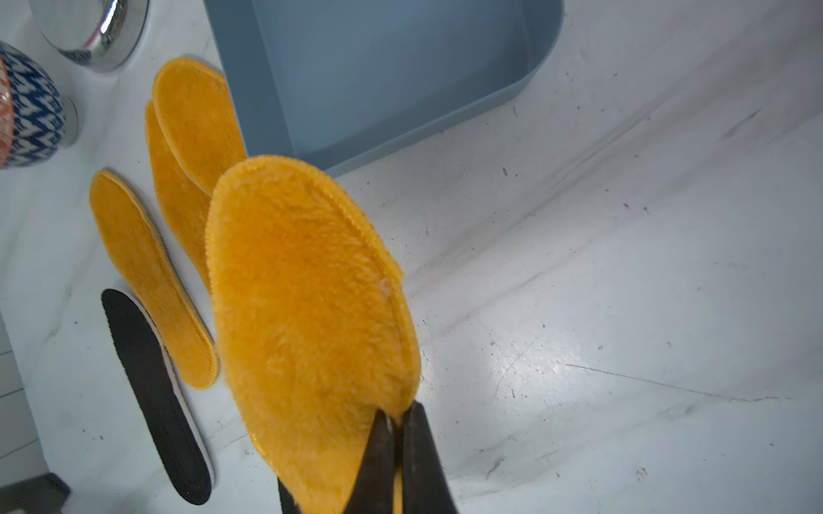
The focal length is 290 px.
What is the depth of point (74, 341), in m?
0.361
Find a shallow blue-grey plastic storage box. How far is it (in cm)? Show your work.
Position in the image: (349, 77)
Endpoints: (229, 88), (523, 88)
Span in the image = 523 - 229 = 294 px
Actual span ≈ 18.9 cm
Distance from the camera = focal length · actual span / span in the image = 290 · 18.9 / 294 = 18.6 cm
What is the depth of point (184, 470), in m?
0.310
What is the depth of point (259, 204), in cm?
8.7
